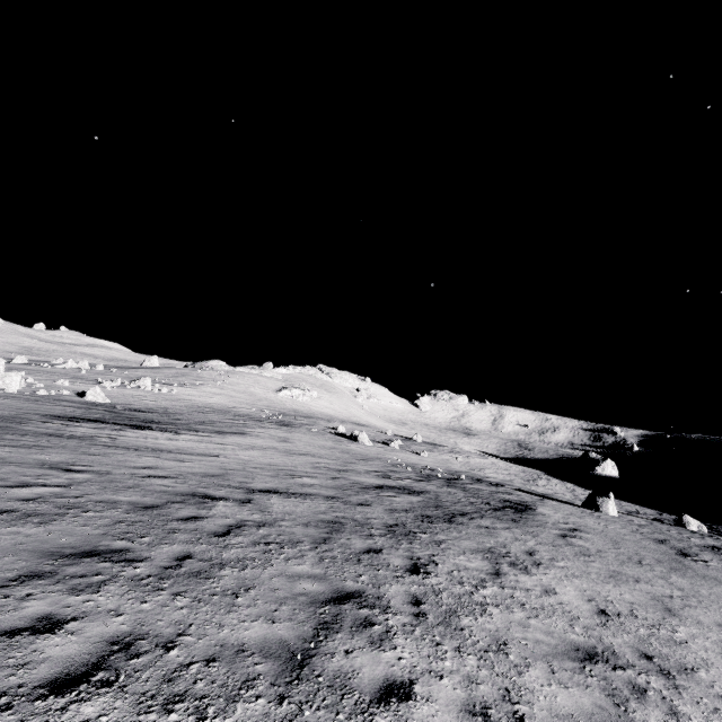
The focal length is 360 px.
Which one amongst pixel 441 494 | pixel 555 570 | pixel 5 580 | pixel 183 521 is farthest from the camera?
pixel 441 494

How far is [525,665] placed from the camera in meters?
5.25

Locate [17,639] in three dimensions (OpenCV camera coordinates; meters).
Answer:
(-3.68, 2.98, 3.87)

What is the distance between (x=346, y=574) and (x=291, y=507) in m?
4.12

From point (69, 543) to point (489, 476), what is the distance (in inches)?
1323

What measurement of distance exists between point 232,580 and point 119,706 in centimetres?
255

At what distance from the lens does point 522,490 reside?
85.7 feet

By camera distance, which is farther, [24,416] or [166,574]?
[24,416]

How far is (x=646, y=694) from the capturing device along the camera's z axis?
207 inches

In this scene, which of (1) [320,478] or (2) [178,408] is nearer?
(1) [320,478]

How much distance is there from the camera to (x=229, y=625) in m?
4.72

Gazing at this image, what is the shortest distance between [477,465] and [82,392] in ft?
136

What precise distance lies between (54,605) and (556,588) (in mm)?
9568

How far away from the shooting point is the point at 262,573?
245 inches

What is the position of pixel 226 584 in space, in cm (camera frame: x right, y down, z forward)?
(-212, 352, 567)

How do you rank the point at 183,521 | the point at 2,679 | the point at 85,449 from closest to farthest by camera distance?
the point at 2,679
the point at 183,521
the point at 85,449

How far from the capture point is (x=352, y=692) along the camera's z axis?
3996 millimetres

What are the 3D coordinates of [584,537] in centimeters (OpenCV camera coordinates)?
(848, 668, 1366)

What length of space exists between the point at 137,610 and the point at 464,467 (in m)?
36.2

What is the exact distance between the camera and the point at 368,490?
581 inches

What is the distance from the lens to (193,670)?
388 centimetres

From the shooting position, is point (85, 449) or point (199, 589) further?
point (85, 449)

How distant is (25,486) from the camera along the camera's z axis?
27.1 ft
